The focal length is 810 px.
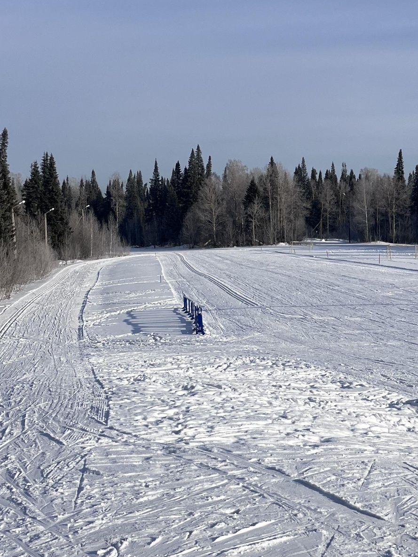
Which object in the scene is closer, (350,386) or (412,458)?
(412,458)

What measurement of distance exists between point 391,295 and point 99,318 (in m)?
12.6

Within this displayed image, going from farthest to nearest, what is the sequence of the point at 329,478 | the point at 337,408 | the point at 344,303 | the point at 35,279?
1. the point at 35,279
2. the point at 344,303
3. the point at 337,408
4. the point at 329,478

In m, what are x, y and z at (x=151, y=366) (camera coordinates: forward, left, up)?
(18.43, 1.24, -1.92)

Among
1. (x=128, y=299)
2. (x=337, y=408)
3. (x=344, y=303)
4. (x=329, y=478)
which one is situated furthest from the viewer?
(x=128, y=299)

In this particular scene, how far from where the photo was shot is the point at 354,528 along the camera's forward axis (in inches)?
304

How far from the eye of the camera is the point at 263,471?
9.78 m

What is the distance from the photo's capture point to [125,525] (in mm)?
8108

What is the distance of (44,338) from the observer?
2519 centimetres

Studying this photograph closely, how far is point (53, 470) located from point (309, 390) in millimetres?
5862

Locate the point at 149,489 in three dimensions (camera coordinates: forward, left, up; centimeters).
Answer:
(924, 63, -228)

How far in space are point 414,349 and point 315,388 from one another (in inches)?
217

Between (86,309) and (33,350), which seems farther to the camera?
(86,309)

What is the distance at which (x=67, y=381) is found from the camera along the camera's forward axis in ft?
56.3

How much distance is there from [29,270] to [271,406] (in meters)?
43.8

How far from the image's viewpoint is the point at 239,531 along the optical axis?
7.75m

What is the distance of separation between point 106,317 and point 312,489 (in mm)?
21768

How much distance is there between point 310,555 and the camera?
709cm

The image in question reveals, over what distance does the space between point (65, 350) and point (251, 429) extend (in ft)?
36.1

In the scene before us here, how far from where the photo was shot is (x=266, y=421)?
1245 cm

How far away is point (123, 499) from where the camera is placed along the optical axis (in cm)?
894

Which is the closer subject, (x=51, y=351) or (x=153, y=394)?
(x=153, y=394)

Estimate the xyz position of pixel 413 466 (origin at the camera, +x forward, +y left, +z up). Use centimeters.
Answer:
(983, -247, -226)
